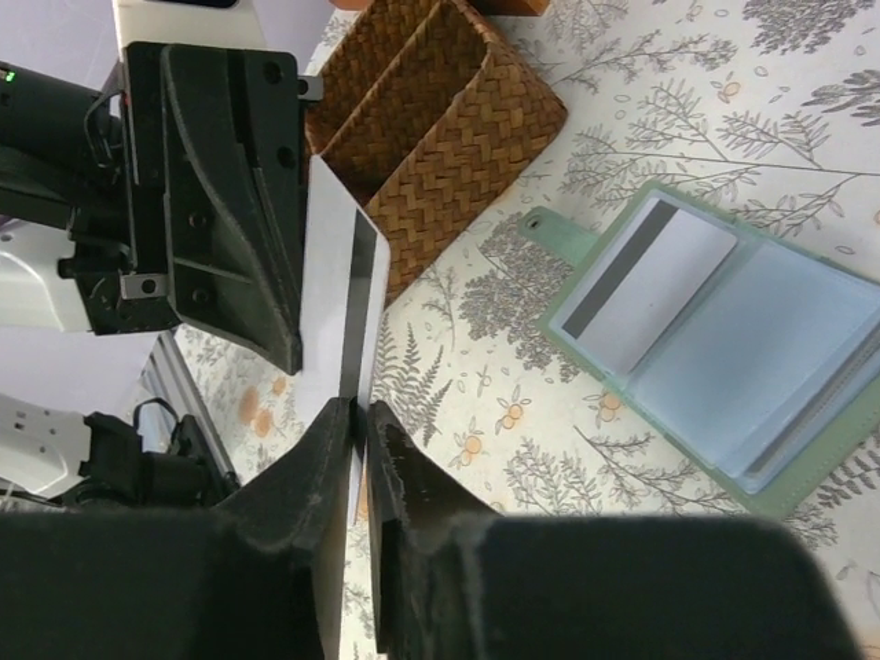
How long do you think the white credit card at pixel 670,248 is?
8.9cm
